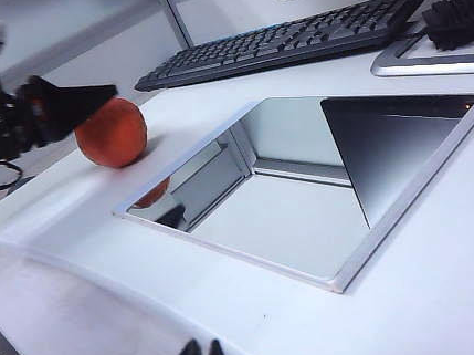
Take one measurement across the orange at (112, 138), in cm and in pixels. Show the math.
Real span ≈ 7.3 cm
Opposite edges: (89, 158), (142, 114)
Span in the image = √((142 - 89)² + (158 - 114)²) = 69 px
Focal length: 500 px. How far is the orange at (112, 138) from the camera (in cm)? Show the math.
Depth = focal length × real span / span in the image = 500 × 7.3 / 69 = 52.9 cm
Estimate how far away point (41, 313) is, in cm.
41.0
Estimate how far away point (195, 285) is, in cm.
31.6
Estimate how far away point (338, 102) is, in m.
0.464
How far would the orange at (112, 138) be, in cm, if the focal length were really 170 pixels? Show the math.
Depth = focal length × real span / span in the image = 170 × 7.3 / 69 = 18.0 cm
